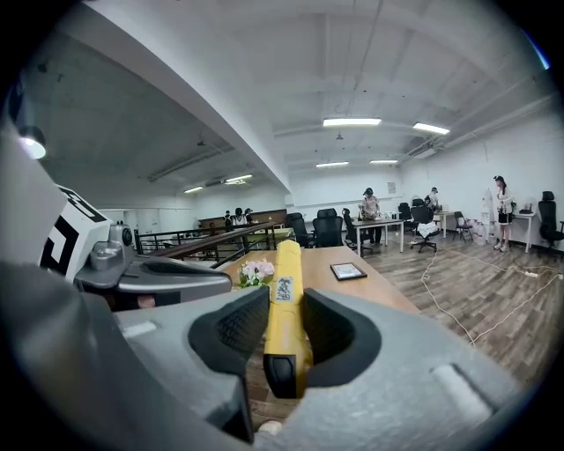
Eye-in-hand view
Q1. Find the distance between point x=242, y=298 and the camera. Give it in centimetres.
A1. 7.6

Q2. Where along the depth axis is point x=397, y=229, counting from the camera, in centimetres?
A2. 465.9

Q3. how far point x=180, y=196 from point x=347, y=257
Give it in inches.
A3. 310.0

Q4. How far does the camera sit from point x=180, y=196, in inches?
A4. 229.9

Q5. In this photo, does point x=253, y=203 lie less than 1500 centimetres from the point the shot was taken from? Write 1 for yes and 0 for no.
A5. 1

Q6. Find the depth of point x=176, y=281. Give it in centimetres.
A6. 8.8

